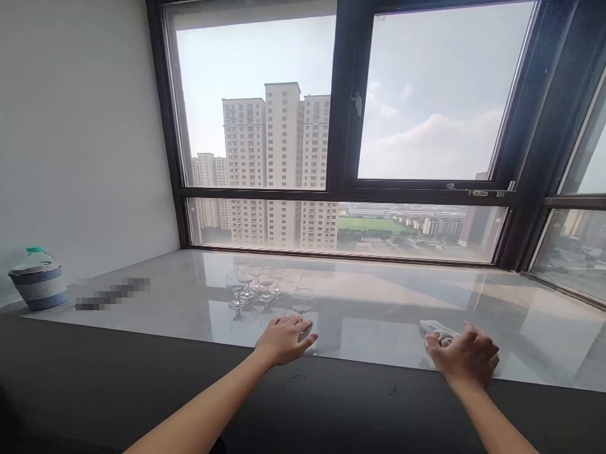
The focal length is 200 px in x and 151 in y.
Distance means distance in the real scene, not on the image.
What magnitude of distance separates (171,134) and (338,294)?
4.200 feet

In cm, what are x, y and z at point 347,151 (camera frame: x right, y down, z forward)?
(20.8, -47.1, 90.6)

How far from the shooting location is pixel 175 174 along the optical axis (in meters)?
1.102

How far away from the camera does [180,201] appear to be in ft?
3.793

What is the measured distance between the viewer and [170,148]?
1054 mm

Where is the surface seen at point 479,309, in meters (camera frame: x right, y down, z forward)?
(0.574, 0.354, 0.609)

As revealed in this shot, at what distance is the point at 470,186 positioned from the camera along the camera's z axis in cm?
91.6

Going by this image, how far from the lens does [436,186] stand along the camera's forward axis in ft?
3.021

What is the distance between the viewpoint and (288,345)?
40.3cm

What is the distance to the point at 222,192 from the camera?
4.472ft

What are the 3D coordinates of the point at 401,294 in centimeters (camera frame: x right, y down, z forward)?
(34.4, 31.1, 66.4)

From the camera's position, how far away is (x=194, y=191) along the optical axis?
3.830ft

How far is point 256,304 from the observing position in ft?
2.251
